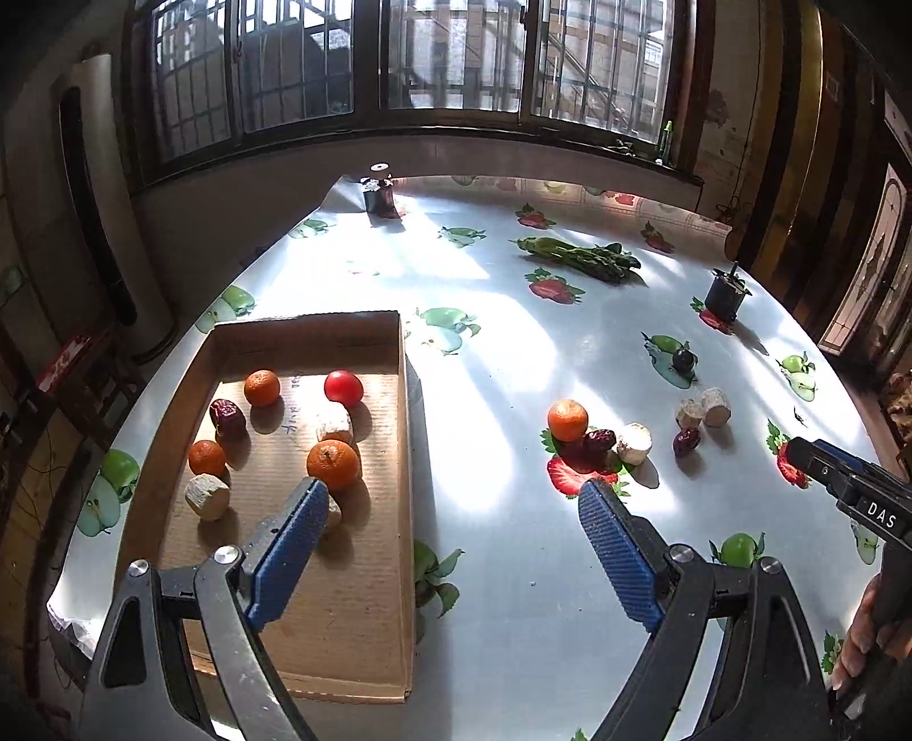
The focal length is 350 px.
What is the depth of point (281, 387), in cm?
28.8
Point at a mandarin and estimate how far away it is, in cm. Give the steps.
Location: (334, 463)
Edge pixels: (313, 445), (356, 482)
Size in pixels = √((356 − 313)² + (482 − 445)²) = 57 px
Real size ≈ 3.7 cm
Distance from the camera = focal length × real size ÷ size in pixels = 350 × 3.7 ÷ 57 = 22.7 cm
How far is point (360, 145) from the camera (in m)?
1.065
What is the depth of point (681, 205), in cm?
109.0
